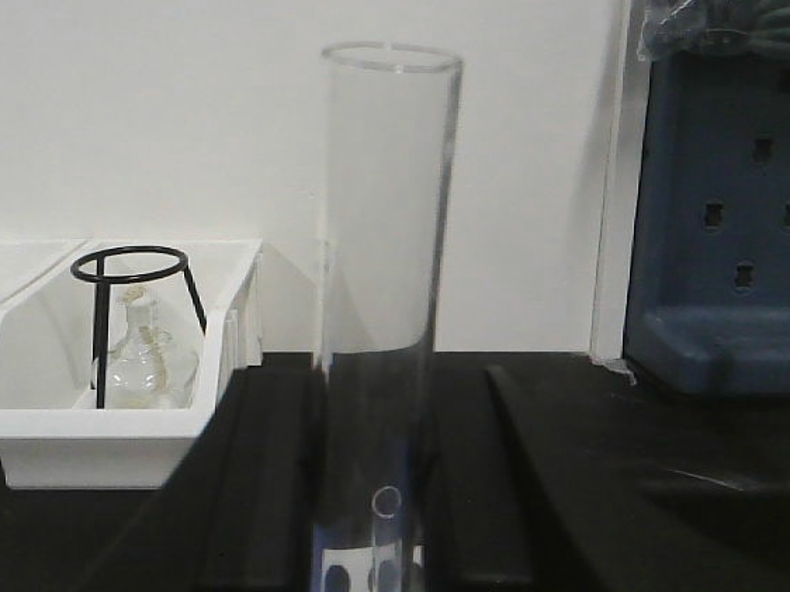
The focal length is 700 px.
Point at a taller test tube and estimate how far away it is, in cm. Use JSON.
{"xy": [394, 92], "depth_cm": 9.5}
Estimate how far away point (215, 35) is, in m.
0.594
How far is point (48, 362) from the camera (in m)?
0.517
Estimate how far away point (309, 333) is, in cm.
66.3
